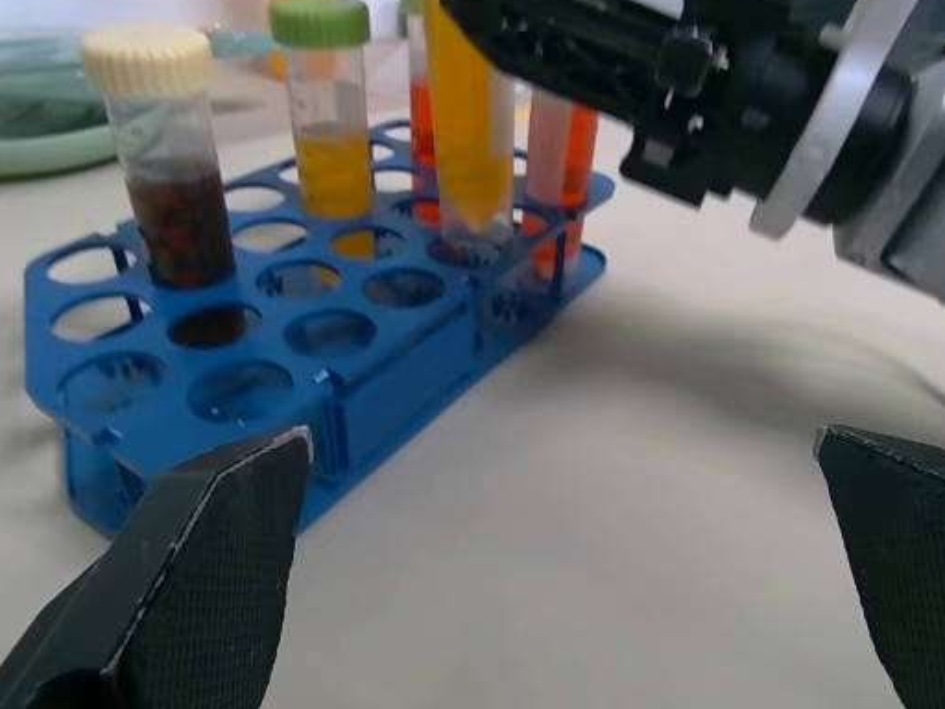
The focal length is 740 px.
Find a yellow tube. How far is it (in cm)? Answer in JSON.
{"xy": [460, 102], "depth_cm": 23.0}
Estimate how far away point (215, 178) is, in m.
0.231
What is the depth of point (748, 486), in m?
0.238
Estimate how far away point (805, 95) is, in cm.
19.5
